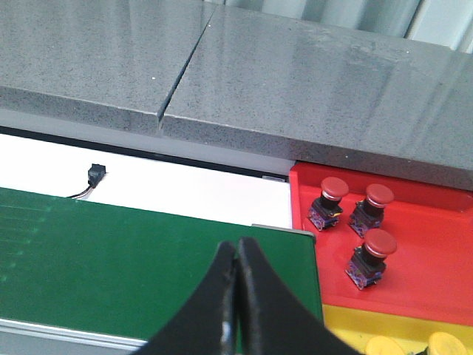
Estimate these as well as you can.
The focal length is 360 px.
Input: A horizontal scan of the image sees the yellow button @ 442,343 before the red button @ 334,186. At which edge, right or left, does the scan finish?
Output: left
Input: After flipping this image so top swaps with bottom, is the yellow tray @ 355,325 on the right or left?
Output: right
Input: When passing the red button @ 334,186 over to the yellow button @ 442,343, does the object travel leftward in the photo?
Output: no
